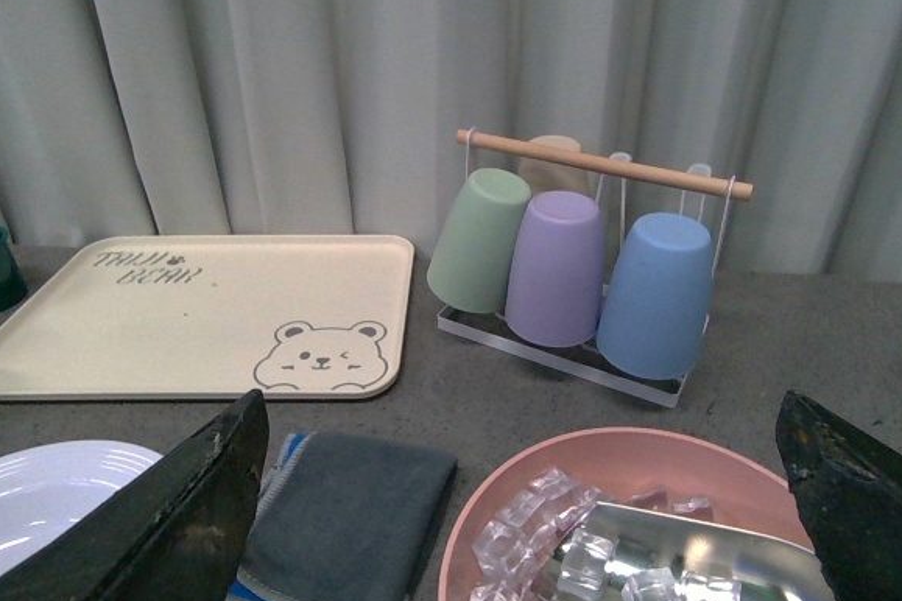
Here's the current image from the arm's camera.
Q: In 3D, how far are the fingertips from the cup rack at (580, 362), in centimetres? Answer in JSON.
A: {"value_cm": 44.0}
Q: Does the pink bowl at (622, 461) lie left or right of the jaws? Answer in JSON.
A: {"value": "right"}
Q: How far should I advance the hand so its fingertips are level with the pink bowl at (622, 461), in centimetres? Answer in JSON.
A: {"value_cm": 17.0}
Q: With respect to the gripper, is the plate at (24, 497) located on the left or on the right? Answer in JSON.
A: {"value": "left"}
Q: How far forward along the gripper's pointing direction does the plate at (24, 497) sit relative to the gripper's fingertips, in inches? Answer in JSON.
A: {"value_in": 7.6}
